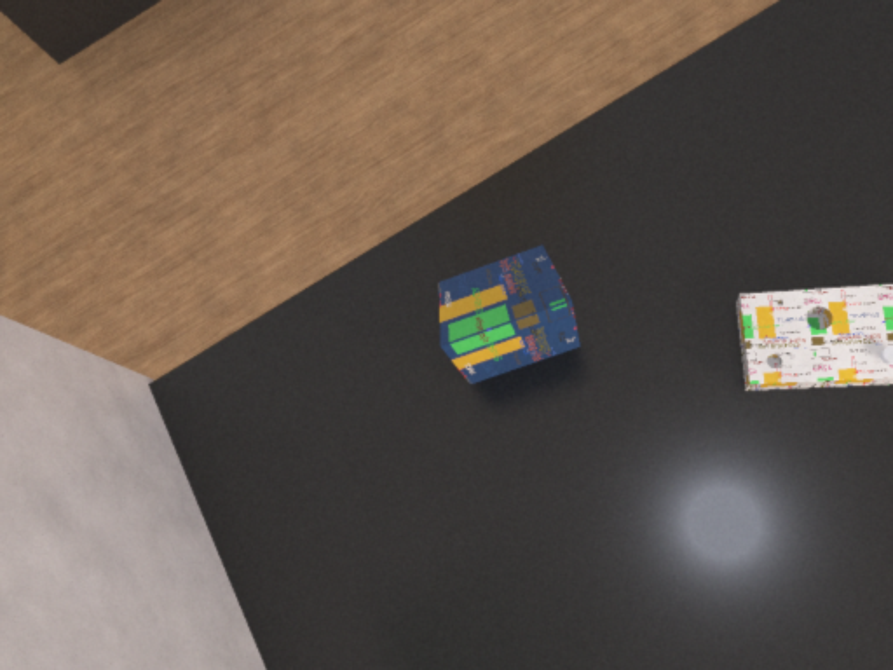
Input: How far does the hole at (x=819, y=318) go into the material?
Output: Approx. 0.021 meters
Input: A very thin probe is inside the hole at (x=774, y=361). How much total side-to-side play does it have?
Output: Approx. 0.013 meters
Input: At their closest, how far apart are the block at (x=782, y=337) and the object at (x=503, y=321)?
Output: Approx. 0.146 meters
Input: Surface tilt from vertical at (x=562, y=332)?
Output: Approx. 0°
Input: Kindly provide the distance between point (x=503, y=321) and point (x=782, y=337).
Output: Approx. 0.257 meters
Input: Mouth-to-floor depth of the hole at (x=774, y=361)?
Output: Approx. 0.009 meters
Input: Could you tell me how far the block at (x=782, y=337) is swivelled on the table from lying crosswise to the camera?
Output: Approx. 0°
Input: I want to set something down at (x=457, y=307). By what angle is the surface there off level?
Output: Approx. 50°
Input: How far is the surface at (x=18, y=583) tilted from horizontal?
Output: Approx. 90°
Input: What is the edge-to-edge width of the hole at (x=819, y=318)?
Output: Approx. 0.022 meters
